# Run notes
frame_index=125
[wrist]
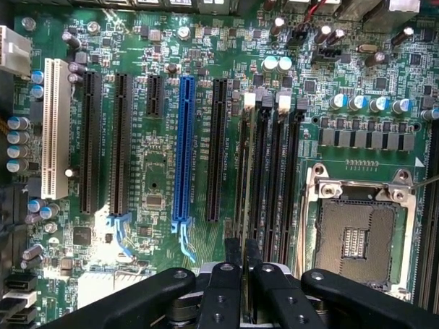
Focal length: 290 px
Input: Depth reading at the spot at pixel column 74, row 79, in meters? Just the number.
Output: 0.170
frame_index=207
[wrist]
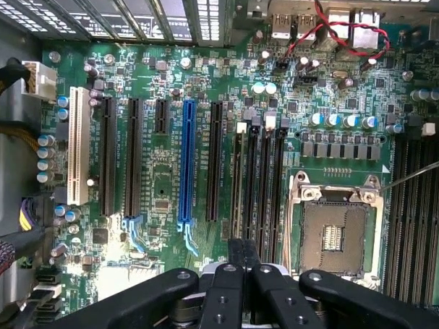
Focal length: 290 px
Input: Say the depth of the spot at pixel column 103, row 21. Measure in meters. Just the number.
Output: 0.182
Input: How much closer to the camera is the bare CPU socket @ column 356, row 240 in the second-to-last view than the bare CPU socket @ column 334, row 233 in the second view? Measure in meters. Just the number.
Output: 0.033
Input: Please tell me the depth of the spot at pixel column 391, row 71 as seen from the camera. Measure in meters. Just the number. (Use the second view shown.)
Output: 0.216
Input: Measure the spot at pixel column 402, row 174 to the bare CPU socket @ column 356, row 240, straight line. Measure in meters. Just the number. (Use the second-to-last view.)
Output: 0.053
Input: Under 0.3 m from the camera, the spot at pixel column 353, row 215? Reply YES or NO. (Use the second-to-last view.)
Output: YES
